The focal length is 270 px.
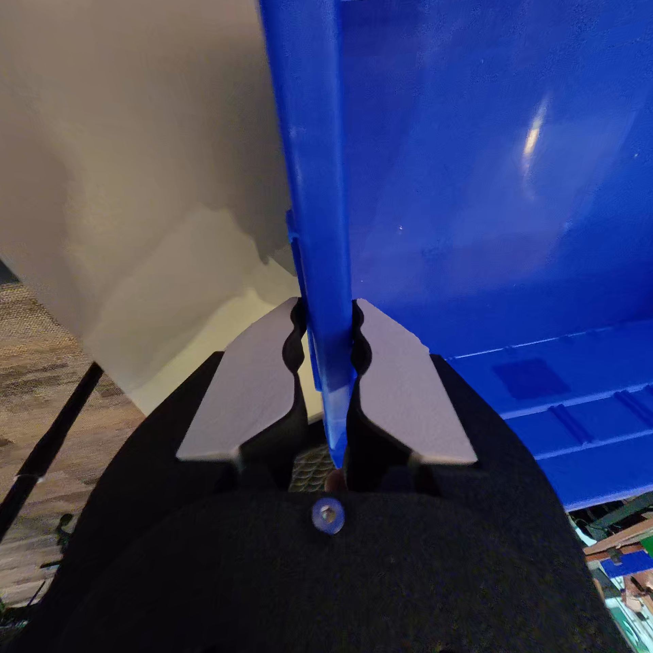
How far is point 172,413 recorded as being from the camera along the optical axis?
0.234ft

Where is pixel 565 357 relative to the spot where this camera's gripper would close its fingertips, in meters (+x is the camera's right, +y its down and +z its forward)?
(0.169, 0.033, 0.052)

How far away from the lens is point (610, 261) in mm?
172

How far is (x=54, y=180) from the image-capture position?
0.346 ft

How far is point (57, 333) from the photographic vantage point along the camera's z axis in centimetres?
92.7

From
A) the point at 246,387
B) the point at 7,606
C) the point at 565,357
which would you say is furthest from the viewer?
the point at 7,606

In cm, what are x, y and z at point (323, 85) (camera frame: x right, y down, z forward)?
(-0.1, -5.5, 6.2)

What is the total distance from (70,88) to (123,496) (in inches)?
5.00

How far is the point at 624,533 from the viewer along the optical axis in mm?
1648

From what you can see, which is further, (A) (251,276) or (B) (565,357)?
(B) (565,357)

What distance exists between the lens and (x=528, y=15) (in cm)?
9.4

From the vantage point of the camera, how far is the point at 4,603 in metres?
2.580

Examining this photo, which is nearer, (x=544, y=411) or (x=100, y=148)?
(x=100, y=148)

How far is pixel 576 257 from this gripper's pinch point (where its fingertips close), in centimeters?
15.6

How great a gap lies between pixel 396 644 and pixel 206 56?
0.152 meters

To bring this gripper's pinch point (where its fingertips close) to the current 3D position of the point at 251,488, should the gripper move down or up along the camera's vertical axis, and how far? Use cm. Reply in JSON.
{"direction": "down", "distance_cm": 4.4}

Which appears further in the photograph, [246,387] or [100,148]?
[100,148]

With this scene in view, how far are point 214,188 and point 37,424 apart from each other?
1667 millimetres

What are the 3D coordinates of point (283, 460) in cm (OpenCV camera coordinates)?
(-1.2, 3.7, 7.5)

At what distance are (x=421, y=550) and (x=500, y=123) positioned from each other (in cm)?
15.0

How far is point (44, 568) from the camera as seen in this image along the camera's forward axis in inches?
87.87

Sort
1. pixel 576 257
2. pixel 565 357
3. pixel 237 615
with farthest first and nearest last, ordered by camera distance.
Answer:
pixel 565 357 → pixel 576 257 → pixel 237 615

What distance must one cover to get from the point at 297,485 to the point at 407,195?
0.841ft

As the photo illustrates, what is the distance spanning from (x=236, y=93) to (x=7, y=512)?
2.029 ft

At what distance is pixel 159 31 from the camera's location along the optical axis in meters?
0.087

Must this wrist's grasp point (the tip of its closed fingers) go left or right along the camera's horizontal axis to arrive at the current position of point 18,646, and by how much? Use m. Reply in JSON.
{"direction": "left", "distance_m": 0.044}

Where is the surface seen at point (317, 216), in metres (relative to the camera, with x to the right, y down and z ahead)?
(-0.003, -0.032, 0.081)
